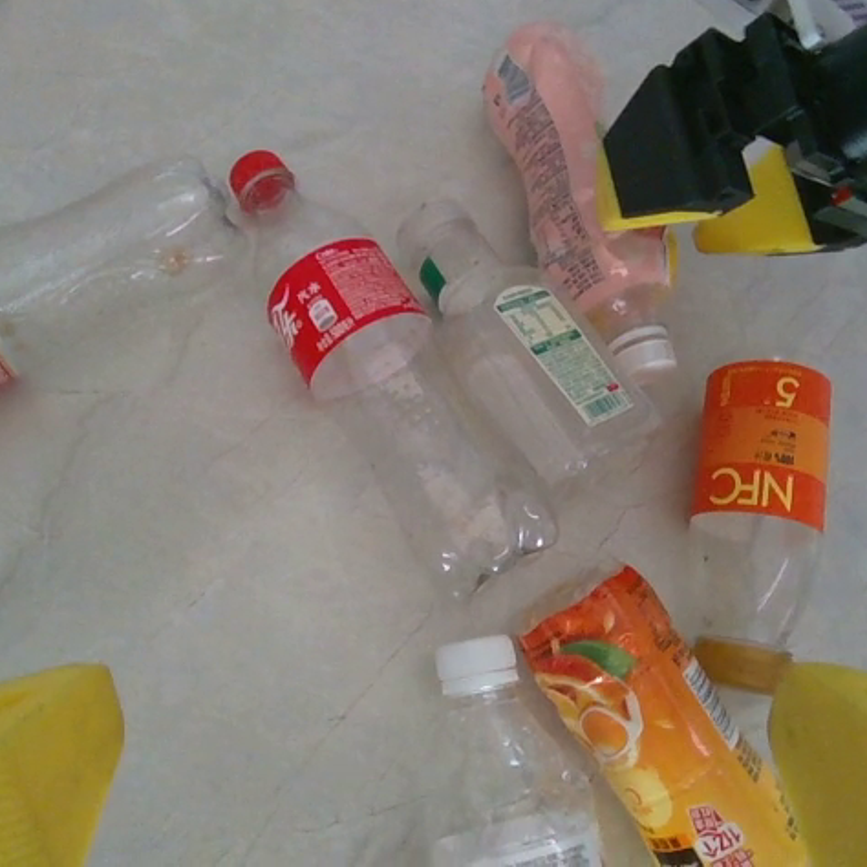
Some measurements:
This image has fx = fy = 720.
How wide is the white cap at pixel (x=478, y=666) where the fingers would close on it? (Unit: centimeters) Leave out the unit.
2.1

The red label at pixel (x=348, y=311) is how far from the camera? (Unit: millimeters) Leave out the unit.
309

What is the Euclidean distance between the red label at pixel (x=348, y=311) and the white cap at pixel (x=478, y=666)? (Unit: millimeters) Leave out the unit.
156

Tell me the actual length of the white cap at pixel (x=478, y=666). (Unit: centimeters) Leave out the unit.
3.1

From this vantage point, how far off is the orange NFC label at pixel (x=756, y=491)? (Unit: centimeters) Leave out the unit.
31.9

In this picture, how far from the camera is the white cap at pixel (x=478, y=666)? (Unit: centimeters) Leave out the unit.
28.2

